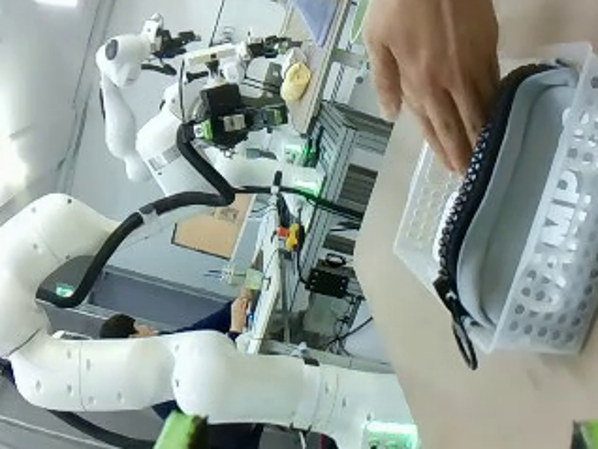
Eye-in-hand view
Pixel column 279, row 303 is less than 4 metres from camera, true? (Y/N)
Y
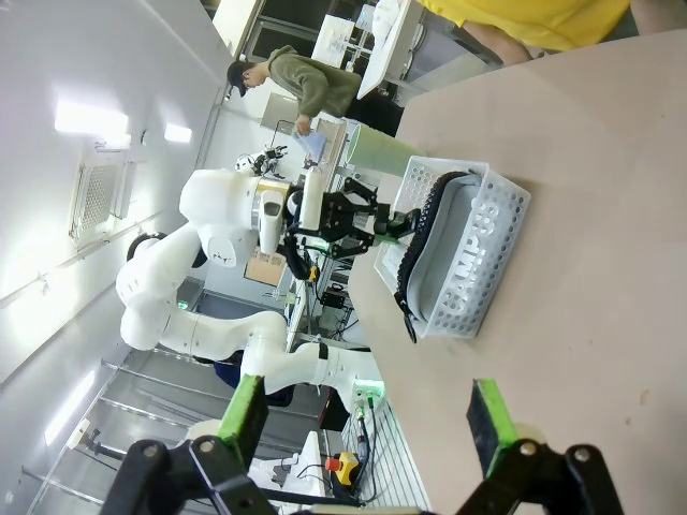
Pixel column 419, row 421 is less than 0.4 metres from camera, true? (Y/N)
N
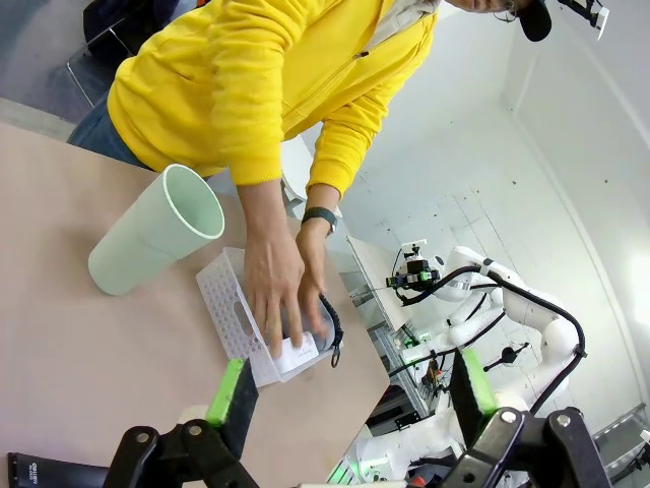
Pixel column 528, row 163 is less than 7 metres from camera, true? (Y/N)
Y
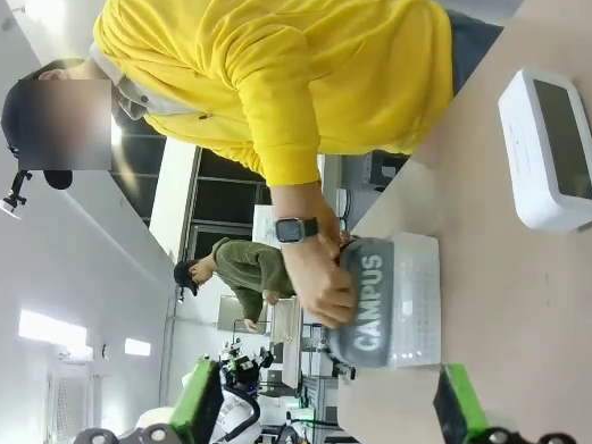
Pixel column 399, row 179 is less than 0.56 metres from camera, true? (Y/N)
N
